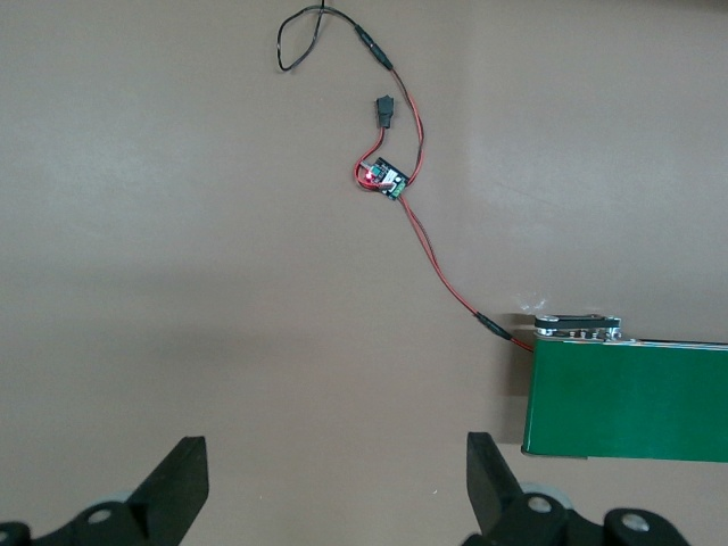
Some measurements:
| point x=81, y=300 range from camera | 58.9 centimetres |
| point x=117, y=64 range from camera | 55.1 centimetres |
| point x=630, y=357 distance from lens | 54.2 centimetres |
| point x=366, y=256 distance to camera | 58.9 centimetres |
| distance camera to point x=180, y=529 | 12.7 centimetres |
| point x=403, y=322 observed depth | 60.2 centimetres |
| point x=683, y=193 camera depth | 58.7 centimetres |
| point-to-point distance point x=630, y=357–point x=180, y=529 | 56.4 centimetres |
